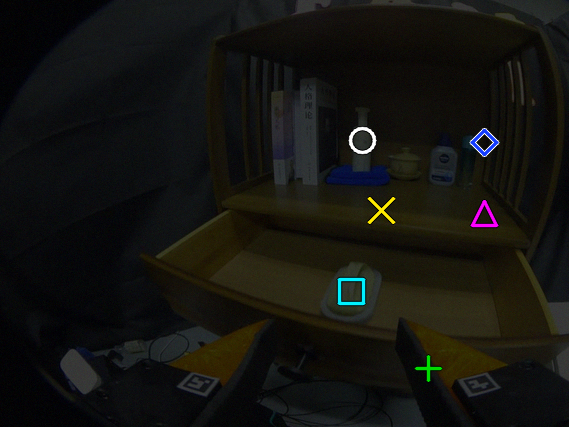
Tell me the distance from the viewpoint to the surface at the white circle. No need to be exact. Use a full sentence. The camera depth at the surface at the white circle is 51 centimetres.
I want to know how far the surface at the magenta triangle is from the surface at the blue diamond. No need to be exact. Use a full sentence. Going straight from the surface at the magenta triangle to the surface at the blue diamond covers 29 centimetres.
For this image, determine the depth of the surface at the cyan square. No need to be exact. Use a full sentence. From the lens, the surface at the cyan square is about 32 centimetres away.
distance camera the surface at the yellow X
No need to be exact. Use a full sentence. Relative to the camera, the surface at the yellow X sits at a depth of 36 centimetres.
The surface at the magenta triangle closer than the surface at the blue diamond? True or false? True
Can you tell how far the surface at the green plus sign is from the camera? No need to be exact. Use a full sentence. In this image, the depth of the surface at the green plus sign is roughly 7 centimetres.
